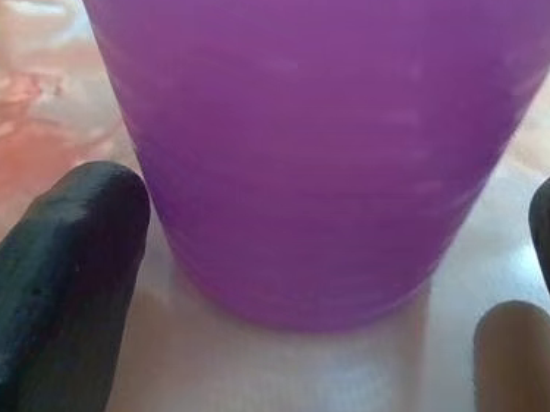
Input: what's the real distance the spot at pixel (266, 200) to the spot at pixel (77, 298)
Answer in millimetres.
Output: 25 millimetres
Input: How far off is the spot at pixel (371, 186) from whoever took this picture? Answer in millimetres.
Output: 73 millimetres
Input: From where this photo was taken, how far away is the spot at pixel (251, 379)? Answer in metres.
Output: 0.102 metres
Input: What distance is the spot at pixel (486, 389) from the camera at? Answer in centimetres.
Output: 9.7 centimetres
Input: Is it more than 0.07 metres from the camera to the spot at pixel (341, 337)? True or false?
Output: True
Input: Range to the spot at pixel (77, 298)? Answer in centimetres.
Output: 7.1 centimetres
